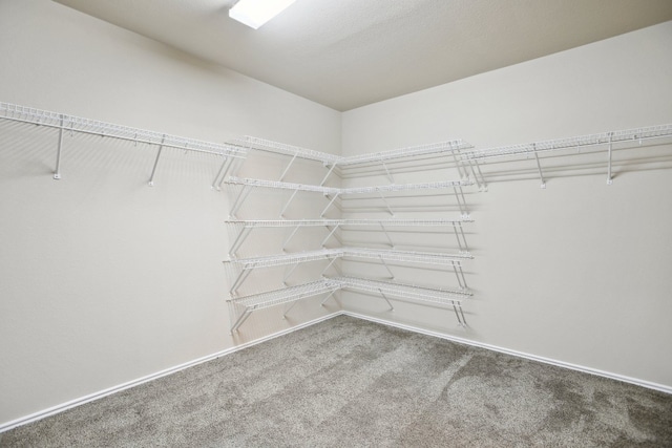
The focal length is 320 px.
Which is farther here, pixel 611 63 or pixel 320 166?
pixel 320 166

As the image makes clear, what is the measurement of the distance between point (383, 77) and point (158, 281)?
235 centimetres

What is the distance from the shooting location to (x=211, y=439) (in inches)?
61.8

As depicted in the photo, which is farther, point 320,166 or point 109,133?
point 320,166

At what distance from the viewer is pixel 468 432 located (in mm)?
1619

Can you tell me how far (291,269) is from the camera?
10.0 feet

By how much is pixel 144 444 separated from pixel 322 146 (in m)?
2.75

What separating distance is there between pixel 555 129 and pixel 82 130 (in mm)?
3032

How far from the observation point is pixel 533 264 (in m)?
2.41

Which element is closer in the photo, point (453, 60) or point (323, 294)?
point (453, 60)

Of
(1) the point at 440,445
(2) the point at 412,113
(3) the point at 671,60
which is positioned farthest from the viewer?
(2) the point at 412,113

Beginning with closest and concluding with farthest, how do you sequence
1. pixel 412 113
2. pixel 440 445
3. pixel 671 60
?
pixel 440 445 → pixel 671 60 → pixel 412 113

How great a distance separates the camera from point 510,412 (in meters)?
1.78

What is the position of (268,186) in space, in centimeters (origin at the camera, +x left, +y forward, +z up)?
(55, 259, 31)

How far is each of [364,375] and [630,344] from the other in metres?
1.72

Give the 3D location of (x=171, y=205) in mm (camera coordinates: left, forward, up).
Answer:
(1144, 2238, 132)

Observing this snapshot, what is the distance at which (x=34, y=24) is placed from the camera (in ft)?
5.65

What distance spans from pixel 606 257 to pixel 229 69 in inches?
121

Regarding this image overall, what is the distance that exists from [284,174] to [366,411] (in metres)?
1.96

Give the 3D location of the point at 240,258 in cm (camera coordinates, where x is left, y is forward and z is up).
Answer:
(78, 262, -28)

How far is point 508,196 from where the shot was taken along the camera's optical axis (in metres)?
2.50

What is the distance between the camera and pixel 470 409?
5.93 feet

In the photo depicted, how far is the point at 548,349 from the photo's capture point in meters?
2.35
